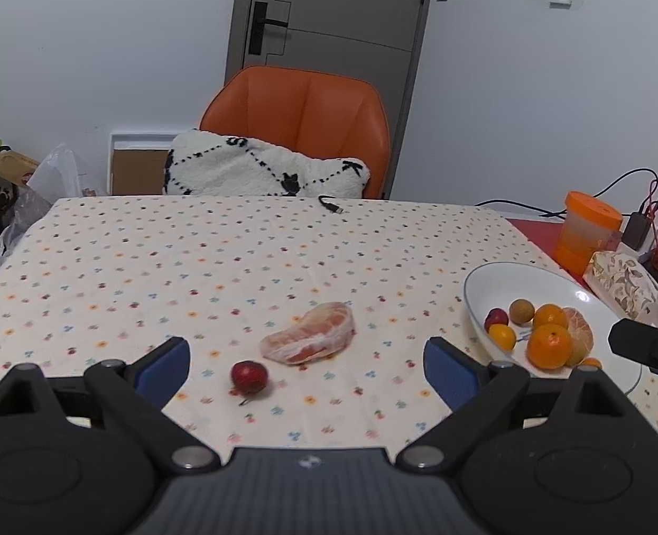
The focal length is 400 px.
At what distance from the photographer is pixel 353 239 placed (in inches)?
18.76

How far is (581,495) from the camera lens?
0.148 ft

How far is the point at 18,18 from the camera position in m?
0.996

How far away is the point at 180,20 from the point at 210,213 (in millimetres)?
1303

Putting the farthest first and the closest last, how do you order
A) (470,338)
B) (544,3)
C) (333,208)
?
(544,3) → (333,208) → (470,338)

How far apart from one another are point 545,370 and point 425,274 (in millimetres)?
174

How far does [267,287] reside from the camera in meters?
0.364

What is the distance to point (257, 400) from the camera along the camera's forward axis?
0.819ft

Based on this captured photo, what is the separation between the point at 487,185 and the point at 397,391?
1.228 m

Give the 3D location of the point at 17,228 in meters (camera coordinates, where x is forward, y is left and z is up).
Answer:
(1.253, 1.287, 0.145)

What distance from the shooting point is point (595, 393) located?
0.264 feet

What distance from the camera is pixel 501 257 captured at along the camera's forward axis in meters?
0.509

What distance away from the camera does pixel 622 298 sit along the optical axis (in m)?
0.403

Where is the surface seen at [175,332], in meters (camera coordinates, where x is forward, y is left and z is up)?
(0.289, 0.119, -0.052)

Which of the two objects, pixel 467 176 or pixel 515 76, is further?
pixel 467 176

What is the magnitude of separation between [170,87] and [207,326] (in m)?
1.473

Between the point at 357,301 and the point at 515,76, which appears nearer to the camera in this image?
the point at 357,301

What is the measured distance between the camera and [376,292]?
15.15 inches

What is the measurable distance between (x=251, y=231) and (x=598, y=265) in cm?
47.7

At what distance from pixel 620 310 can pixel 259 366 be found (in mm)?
450

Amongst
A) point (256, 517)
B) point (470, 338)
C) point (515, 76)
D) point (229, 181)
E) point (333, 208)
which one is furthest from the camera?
point (515, 76)

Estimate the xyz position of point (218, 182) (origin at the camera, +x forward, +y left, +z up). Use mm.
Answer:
(822, 240, 185)

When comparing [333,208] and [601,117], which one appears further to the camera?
[601,117]
